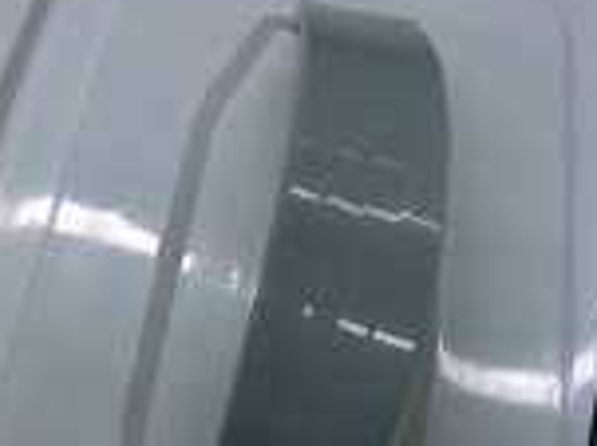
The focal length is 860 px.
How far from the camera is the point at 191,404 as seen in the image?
16.2 cm

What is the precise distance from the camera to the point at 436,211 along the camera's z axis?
133 millimetres

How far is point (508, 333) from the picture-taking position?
17.2 cm

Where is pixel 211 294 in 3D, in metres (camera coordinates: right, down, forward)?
(-0.018, 0.014, 0.173)

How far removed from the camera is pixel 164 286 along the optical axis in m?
0.173

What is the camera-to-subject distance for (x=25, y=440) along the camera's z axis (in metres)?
0.156

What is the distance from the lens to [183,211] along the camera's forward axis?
182mm

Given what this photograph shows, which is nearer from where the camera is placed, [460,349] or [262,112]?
[460,349]

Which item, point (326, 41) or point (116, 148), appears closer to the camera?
point (326, 41)

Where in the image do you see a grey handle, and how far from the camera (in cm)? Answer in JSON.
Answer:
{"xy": [341, 270], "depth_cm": 12.8}

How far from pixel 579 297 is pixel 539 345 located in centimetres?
1.4

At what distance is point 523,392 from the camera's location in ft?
0.546

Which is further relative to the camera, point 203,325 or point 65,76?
point 65,76

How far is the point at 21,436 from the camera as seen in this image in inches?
6.16

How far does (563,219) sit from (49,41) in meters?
0.123

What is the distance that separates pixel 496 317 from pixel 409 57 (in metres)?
0.055

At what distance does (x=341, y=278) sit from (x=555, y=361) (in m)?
0.063

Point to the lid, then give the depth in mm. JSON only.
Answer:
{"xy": [579, 112], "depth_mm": 199}

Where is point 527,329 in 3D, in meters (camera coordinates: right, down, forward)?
(0.044, 0.021, 0.173)
